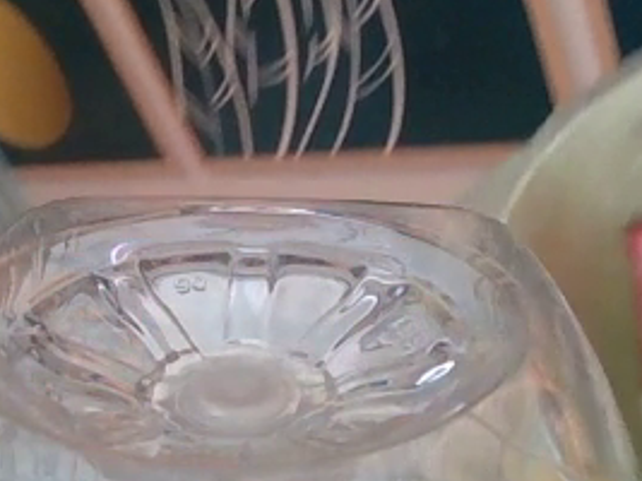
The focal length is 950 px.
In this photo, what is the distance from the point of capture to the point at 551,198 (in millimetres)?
321

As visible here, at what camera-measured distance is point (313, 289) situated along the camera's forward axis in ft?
0.383

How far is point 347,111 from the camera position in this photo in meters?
0.705

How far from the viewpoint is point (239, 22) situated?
689 mm

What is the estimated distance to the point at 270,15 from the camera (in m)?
0.674

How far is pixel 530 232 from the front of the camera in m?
0.312

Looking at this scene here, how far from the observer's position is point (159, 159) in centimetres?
83.3

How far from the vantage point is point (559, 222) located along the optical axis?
323 mm

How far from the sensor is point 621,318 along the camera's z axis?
335 millimetres

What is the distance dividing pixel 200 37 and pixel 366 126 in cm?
14.3

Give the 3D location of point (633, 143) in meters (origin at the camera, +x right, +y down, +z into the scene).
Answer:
(0.106, -0.034, 0.340)

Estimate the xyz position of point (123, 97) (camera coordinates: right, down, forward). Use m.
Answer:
(-0.170, -0.123, 0.796)

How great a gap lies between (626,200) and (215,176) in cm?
51.5

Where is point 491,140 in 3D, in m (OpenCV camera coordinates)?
(0.115, -0.070, 0.670)
